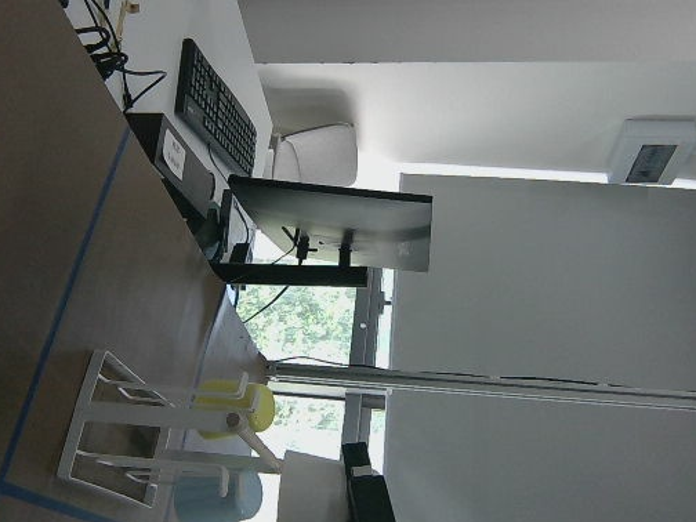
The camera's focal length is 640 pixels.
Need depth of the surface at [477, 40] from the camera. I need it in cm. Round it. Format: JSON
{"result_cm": 225}
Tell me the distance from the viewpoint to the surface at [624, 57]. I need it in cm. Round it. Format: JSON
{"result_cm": 215}
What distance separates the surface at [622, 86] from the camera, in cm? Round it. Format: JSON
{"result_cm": 225}
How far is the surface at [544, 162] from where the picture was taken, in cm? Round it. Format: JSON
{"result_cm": 267}
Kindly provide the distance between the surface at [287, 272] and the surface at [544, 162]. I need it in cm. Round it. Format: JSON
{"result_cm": 179}
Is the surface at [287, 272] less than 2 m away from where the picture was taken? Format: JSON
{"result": true}
